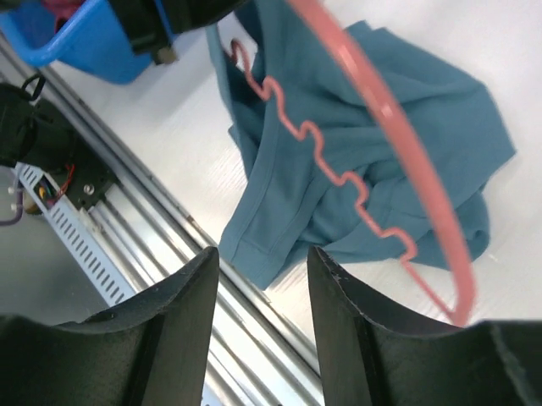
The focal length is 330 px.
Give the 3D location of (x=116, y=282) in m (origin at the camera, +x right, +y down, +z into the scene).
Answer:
(-0.194, 0.097, 0.413)

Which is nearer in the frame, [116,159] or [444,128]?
[444,128]

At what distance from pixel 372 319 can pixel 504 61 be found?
36.3cm

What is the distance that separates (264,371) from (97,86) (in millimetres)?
445

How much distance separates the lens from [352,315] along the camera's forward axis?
0.246 feet

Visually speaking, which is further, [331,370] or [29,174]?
[29,174]

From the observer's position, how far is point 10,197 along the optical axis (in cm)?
49.3

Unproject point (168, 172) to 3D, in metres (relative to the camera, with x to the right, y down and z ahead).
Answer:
(-0.130, -0.042, 0.420)

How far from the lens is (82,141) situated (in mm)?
456

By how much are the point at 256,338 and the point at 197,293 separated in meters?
0.28

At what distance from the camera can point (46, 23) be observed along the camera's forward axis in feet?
1.40

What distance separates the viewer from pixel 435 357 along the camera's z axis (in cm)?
4.3

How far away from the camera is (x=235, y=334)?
0.36 metres

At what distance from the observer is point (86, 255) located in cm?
43.5

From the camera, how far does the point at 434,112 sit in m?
0.32

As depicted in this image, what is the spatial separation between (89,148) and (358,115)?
1.177 ft

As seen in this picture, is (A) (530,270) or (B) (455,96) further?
(B) (455,96)
